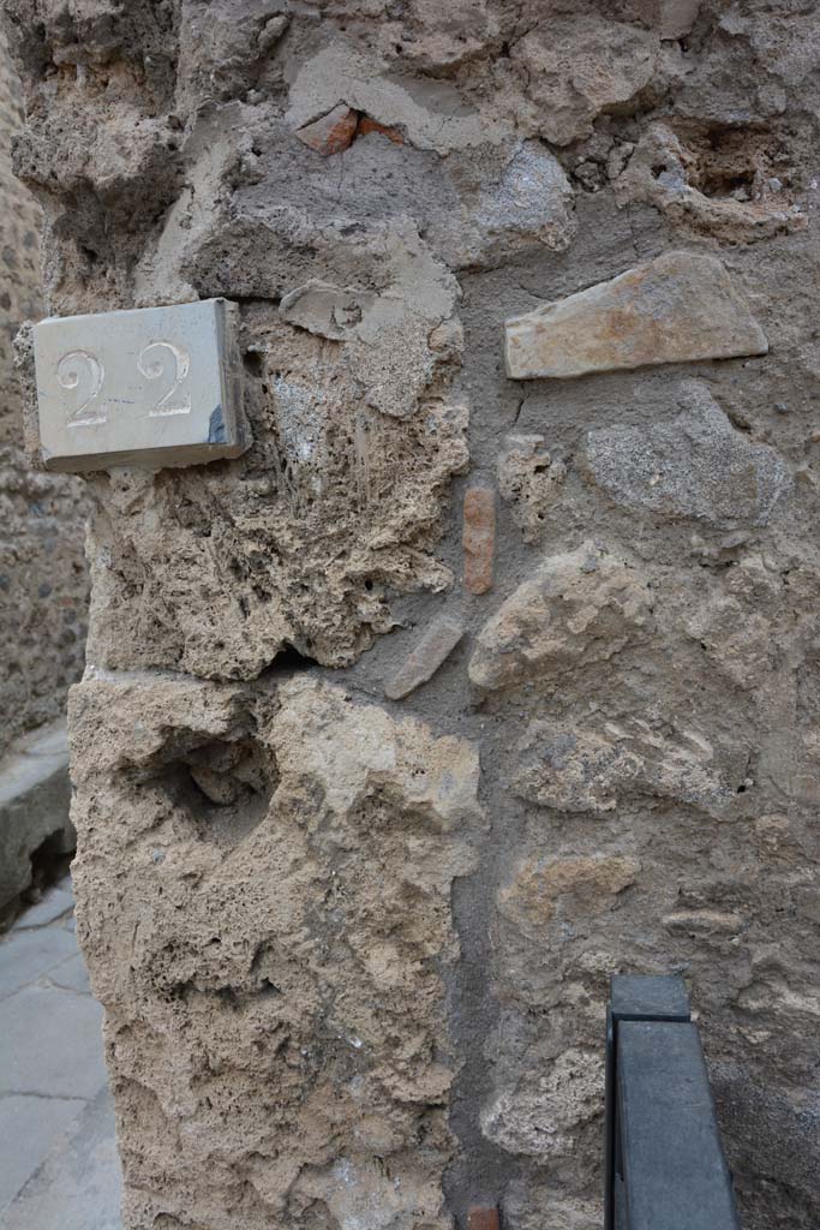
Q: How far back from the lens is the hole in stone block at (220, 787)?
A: 100.7 cm
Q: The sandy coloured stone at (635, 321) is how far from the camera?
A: 87.4 cm
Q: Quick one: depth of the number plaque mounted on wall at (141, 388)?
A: 90.0 cm
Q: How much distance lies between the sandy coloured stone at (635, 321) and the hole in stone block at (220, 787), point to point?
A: 51.0 cm
